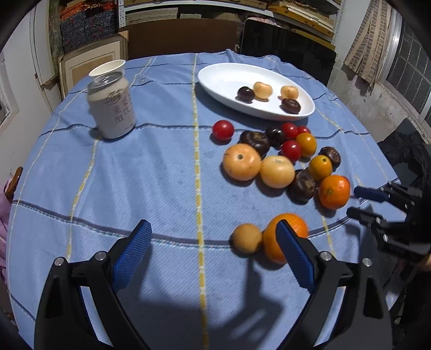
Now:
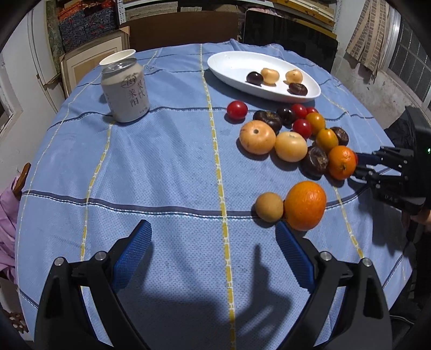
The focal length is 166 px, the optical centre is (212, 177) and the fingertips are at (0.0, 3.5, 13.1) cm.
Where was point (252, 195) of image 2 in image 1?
[231, 224]
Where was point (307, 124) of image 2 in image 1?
[296, 146]
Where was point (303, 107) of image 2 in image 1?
[294, 126]
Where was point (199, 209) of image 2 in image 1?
[176, 237]
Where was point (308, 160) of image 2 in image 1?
[295, 185]
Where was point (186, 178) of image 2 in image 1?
[165, 203]
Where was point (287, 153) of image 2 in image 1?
[272, 180]
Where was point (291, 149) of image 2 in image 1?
[277, 175]
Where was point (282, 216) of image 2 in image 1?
[259, 248]
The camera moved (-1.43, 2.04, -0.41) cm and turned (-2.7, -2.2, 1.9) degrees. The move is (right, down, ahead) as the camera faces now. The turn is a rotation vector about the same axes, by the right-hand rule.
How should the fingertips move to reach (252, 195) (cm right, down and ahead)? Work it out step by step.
Match in image 1: (231, 224)
Lens distortion: small
Without the rotation = (231, 224) rotated by (2.7, 2.2, -1.9) degrees = (239, 215)
Disparity in y = 215 - 195 = 20 px
Pixels from centre = 215 - 177 = 38 px
Depth = (focal length * move down - pixels from centre * move ahead) / disparity = (166 * 2.04 - 38 * (-0.41)) / 20 = (338.64 - (-15.58)) / 20 = 354.22 / 20 = 17.7 cm
Right of the camera = (x - centre x) * depth / focal length = (252 - 212) * 17.7 / 166 = 4.3 cm
Down from the camera = (y - centre y) * depth / focal length = (195 - 177) * 17.7 / 166 = 1.9 cm
From the fingertips = (right, down, depth) - fingertips = (4.3, 1.9, 17.7) - (0.0, 3.5, 13.1) = (4.3, -1.6, 4.6) cm
Between the fingers? no
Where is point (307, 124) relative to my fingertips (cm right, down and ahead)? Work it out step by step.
Match in image 1: (296, 146)
Lens distortion: too large to triangulate
Estimated depth ≈ 20.2 cm
Right of the camera ≈ 13.6 cm
Down from the camera ≈ -7.6 cm
From the fingertips = (right, down, depth) - fingertips = (13.6, -7.6, 20.2) - (0.0, 3.5, 13.1) = (13.6, -11.1, 7.1) cm
Between the fingers? no
